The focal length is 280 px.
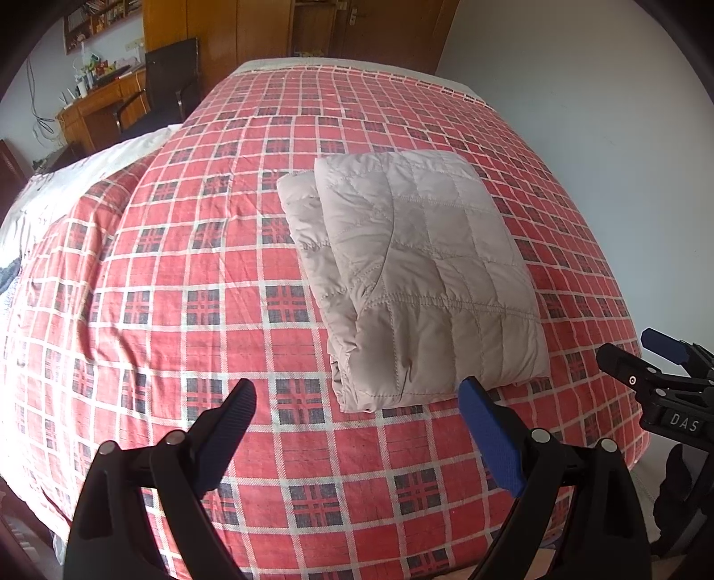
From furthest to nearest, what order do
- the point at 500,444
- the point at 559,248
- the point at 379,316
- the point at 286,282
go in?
1. the point at 559,248
2. the point at 286,282
3. the point at 379,316
4. the point at 500,444

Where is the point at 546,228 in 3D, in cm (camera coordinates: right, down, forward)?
(39.8, -15.6, 45.6)

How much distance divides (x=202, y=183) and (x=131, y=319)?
0.252 meters

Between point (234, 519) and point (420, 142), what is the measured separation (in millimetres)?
702

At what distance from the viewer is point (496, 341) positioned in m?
0.218

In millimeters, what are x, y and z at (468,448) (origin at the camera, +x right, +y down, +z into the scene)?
(117, 151, 238)

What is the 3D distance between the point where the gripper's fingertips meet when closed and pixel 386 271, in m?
0.112

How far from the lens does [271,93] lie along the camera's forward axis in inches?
22.19

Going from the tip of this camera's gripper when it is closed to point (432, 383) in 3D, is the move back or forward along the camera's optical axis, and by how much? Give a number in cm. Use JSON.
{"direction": "forward", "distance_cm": 6.9}

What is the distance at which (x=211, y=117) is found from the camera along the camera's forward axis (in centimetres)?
48.1

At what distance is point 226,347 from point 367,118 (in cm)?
57.8

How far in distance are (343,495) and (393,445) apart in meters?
0.067

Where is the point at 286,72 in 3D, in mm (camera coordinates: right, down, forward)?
(-241, -799, 672)

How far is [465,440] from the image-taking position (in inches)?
9.53

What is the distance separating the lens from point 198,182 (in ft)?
1.214

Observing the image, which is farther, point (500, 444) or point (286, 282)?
point (286, 282)

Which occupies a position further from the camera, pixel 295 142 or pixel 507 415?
pixel 295 142

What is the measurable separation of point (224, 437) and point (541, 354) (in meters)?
0.279

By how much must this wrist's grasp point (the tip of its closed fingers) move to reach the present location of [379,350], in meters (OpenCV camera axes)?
(0.017, 0.000, 0.064)

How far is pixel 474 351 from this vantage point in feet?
0.693

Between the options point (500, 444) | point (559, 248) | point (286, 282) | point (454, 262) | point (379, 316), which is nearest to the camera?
point (500, 444)

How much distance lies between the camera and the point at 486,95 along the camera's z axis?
133.6 centimetres

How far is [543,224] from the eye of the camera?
460mm

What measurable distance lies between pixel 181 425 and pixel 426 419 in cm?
24.3

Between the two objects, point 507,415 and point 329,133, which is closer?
point 507,415

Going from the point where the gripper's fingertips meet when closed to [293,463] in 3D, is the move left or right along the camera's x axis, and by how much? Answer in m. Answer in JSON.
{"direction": "left", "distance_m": 0.056}

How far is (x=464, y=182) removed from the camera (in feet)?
1.017
